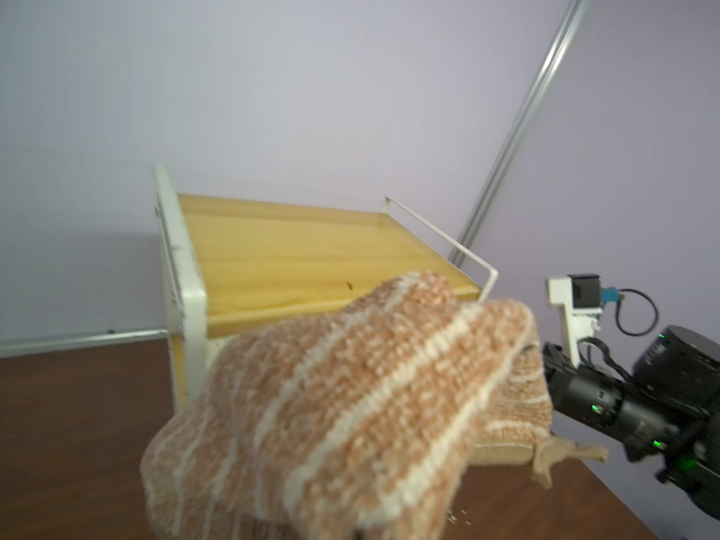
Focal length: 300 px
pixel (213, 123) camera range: 47.8 centimeters
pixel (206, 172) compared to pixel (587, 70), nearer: pixel (206, 172)
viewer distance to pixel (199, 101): 45.9 centimeters
